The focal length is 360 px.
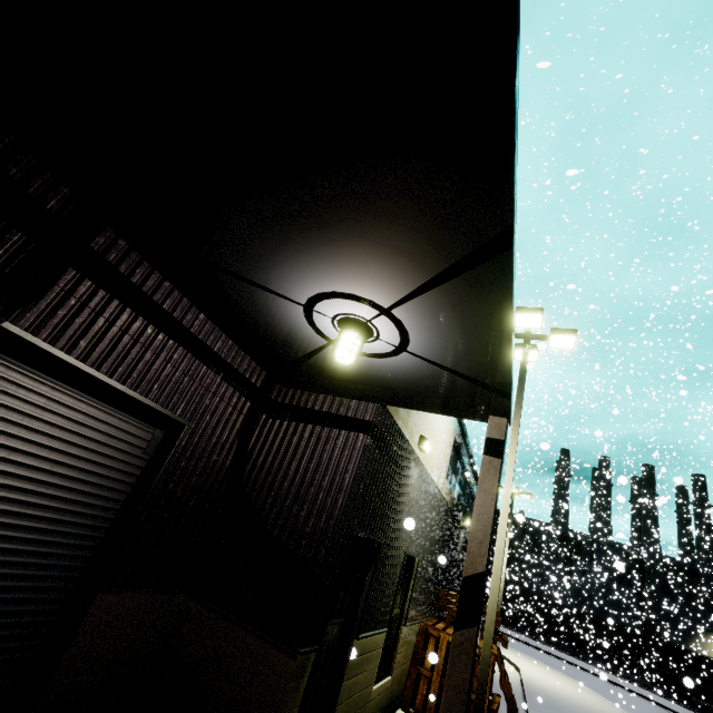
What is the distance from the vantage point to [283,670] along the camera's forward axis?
14.2 ft

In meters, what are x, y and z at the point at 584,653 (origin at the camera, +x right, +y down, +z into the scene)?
(30.14, 39.27, 47.16)

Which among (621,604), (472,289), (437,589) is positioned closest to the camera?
(472,289)

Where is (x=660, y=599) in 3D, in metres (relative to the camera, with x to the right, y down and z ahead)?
(42.68, 34.23, 50.12)

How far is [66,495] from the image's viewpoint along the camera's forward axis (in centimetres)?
397

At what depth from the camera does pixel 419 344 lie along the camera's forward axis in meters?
3.86

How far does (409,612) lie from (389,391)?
714cm

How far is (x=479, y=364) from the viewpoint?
381 centimetres

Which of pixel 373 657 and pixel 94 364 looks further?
pixel 373 657

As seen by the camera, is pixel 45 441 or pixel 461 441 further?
pixel 461 441

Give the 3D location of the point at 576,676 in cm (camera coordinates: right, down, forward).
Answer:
(1658, 2413, 2686)

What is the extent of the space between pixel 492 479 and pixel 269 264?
362 centimetres

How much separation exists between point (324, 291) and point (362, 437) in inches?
112

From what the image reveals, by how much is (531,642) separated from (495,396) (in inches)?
1853

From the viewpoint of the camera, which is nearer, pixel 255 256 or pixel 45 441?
pixel 255 256

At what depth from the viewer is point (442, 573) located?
12.8 metres

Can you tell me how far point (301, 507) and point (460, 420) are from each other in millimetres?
8300

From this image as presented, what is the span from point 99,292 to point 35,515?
95.8 inches

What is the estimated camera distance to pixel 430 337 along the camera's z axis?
366cm

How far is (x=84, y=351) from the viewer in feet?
12.3

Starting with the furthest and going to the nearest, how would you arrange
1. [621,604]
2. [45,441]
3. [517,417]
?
1. [621,604]
2. [517,417]
3. [45,441]

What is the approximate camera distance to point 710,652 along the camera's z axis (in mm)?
46406

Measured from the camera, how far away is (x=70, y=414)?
12.9 feet
